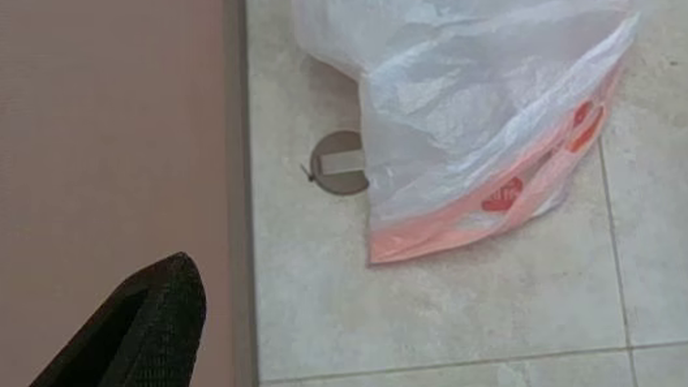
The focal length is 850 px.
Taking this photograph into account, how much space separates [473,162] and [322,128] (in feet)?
0.473

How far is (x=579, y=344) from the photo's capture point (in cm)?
65.7

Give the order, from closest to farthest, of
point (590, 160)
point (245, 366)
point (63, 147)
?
point (63, 147)
point (245, 366)
point (590, 160)

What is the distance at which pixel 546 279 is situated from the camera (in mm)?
680

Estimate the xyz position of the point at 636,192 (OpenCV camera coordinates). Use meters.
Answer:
(0.247, -0.003, 0.702)

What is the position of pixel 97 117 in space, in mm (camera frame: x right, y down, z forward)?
(-137, -41, 512)

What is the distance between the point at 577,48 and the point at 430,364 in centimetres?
27.9

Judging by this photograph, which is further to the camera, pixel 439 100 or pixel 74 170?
pixel 439 100

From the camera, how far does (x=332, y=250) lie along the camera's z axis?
70.2cm

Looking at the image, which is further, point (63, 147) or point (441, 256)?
point (441, 256)

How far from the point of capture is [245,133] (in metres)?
0.734

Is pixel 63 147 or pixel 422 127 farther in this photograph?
pixel 422 127

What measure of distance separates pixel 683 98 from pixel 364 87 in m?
0.297

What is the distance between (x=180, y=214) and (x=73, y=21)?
13.1 centimetres

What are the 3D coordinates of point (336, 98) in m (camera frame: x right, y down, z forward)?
(-0.005, -0.080, 0.754)

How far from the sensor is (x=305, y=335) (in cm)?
67.6

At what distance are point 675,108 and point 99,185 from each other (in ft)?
1.598

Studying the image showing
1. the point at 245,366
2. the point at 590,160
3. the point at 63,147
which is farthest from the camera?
the point at 590,160

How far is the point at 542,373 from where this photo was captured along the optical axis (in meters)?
0.651

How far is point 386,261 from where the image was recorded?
68.5 cm

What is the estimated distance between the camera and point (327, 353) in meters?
0.669

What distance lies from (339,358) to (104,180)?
247 mm

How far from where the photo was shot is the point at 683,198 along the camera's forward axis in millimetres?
695
